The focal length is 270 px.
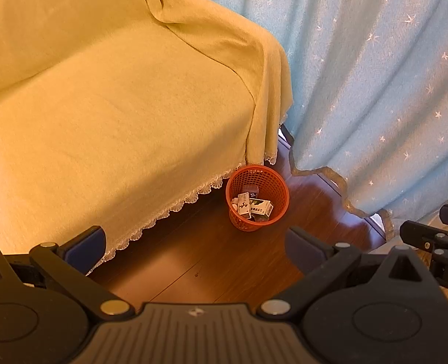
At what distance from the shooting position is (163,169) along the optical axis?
678 millimetres

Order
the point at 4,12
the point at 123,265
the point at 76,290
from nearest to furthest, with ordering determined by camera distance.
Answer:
the point at 76,290 → the point at 4,12 → the point at 123,265

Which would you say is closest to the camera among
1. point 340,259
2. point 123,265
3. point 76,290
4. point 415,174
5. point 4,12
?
point 76,290

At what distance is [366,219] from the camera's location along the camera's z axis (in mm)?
1120

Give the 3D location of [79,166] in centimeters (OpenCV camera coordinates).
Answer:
(-35.8, -3.6, 62.0)

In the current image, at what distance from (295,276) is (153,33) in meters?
1.05

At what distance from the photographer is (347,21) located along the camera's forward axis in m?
0.61

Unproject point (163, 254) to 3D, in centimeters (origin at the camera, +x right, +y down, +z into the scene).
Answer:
(-21.7, 26.5, 96.2)

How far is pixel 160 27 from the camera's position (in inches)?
35.34

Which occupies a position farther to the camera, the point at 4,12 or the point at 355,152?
the point at 355,152

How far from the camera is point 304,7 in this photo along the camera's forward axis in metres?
0.69

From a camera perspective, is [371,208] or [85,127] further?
[371,208]

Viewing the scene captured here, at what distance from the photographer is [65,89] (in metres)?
0.72

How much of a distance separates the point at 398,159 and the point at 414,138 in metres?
0.10

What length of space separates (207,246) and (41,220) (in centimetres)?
59.9

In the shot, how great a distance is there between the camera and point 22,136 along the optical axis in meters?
0.63

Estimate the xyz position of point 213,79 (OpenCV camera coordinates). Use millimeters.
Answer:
(-28, -308, 797)

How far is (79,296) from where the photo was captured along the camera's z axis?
0.06m

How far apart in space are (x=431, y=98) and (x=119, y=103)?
0.86 meters

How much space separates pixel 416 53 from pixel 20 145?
108.1cm

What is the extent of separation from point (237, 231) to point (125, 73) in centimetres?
68.2

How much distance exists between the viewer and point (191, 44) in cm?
86.4
